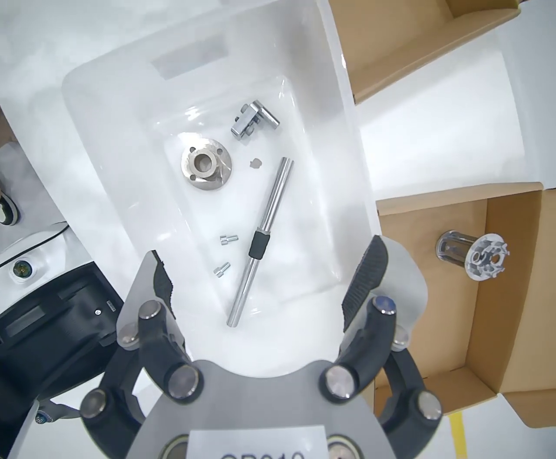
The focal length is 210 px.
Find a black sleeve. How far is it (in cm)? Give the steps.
Pixel: (260, 241)
Opposite edges: (254, 259), (263, 230)
Size in the image = sqrt((263 - 254)^2 + (259 - 230)^2) = 30 px
Real size: about 3.7 cm
Distance = focal length * real size / size in the image = 210 * 3.7 / 30 = 25.9 cm
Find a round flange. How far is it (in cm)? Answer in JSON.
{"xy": [206, 166], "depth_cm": 23.6}
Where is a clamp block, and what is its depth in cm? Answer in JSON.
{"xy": [252, 122], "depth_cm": 23.3}
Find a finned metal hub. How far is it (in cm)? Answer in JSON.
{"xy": [475, 256], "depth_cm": 23.6}
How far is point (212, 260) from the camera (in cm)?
27.4
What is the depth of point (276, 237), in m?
0.273
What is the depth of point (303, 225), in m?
0.271
